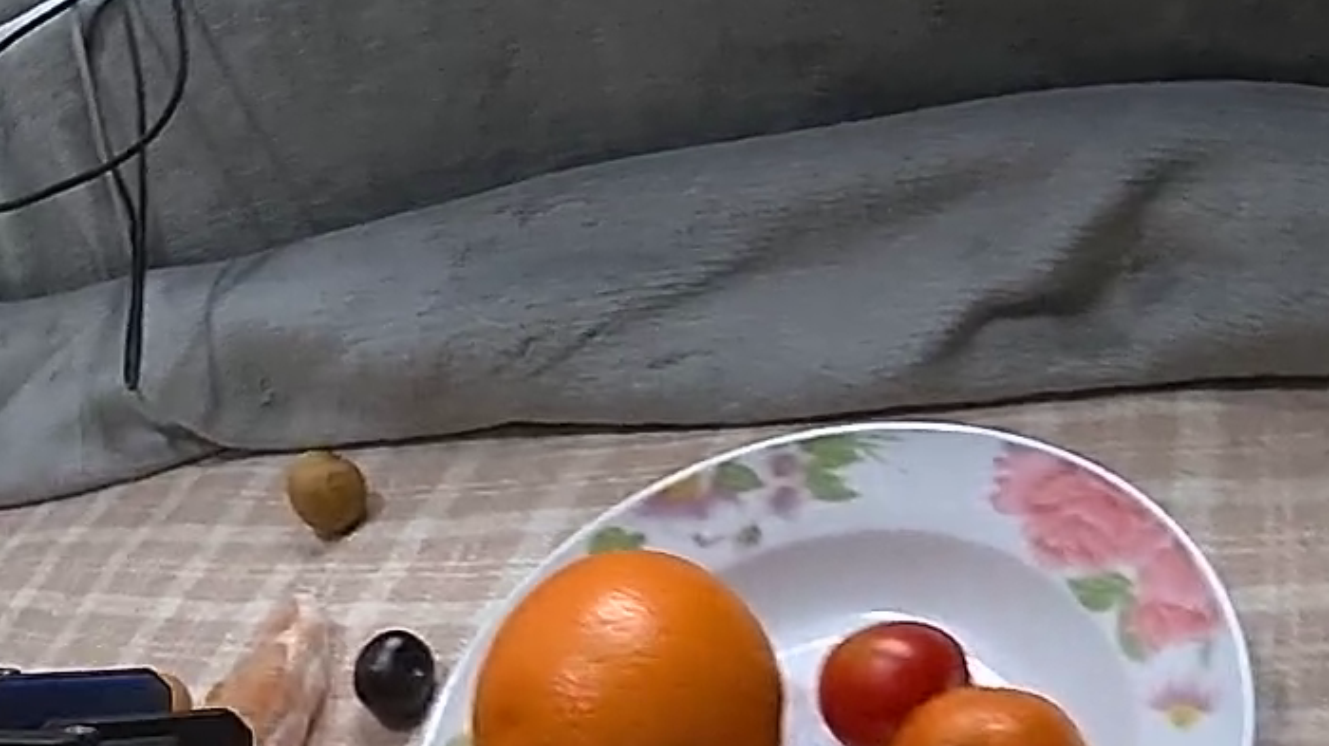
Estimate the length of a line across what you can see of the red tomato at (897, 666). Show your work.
True span: about 3.1 cm
Opposite edges: (830, 728), (938, 630)
Span in the image = sqrt((938 - 830)^2 + (728 - 630)^2) = 146 px
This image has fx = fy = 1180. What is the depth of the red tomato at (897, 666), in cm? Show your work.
Depth = focal length * true span / span in the image = 1180 * 3.1 / 146 = 25.1 cm
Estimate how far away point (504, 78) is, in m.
0.375
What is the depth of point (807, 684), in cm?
27.6
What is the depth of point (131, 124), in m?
0.415
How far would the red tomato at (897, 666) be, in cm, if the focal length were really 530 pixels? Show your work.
Depth = focal length * true span / span in the image = 530 * 3.1 / 146 = 11.3 cm
